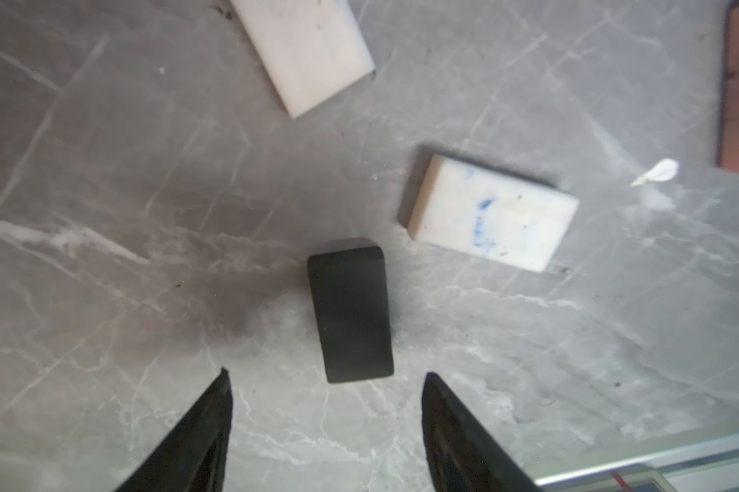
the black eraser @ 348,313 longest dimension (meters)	0.046
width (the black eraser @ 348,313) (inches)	1.0
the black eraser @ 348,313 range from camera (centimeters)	9.8
